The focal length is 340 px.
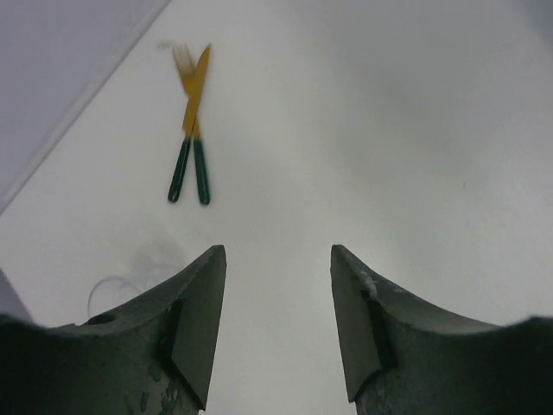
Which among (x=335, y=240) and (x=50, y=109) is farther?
(x=50, y=109)

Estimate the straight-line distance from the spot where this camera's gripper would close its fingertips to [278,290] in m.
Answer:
0.266

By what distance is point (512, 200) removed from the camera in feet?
1.056

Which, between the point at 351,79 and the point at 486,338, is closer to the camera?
the point at 486,338

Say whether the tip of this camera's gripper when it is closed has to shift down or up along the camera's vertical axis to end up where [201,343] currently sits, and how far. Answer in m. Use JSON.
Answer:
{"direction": "down", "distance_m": 0.022}

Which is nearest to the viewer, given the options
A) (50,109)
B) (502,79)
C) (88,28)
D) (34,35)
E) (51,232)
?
(502,79)

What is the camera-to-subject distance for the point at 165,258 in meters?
0.445

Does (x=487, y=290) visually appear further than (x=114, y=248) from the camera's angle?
No

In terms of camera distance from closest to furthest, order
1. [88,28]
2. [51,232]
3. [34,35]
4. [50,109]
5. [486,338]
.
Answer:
[486,338]
[34,35]
[88,28]
[50,109]
[51,232]

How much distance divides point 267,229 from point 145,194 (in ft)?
0.576

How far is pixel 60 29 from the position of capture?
0.363m

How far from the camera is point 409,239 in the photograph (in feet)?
1.159

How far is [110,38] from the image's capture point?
41.0 cm

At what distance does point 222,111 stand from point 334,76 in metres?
0.138

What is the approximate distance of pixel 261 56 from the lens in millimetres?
386

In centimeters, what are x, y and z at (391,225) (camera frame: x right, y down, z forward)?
(11.7, 1.9, 35.7)

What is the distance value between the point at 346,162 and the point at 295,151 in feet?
0.192

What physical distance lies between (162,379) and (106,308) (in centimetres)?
38.4

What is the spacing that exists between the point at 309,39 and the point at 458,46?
15.1 centimetres

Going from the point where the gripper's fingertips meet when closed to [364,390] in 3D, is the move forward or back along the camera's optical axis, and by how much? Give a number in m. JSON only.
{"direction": "back", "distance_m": 0.062}

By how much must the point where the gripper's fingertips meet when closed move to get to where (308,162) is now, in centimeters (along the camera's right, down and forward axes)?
(3.3, -6.8, 23.0)

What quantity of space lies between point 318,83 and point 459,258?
236mm

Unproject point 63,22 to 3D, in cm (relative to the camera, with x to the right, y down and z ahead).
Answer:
(-23.5, -19.8, 35.9)

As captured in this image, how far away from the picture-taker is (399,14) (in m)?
0.340

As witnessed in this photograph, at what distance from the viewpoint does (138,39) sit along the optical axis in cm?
42.9

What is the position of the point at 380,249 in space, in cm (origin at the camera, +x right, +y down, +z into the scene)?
(10.6, 4.6, 36.3)

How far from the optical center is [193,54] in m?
0.410
